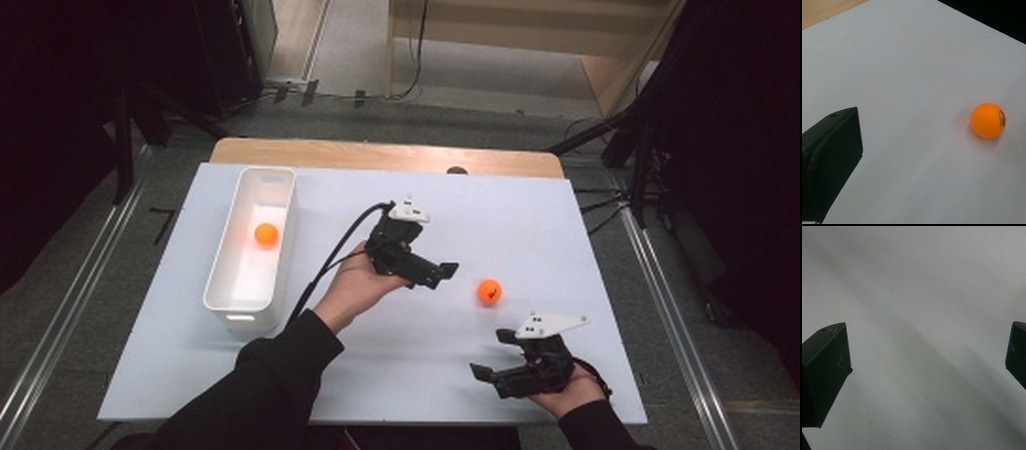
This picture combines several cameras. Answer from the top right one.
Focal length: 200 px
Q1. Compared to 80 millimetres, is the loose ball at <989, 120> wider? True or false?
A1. False.

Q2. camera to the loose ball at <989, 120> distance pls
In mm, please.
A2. 216

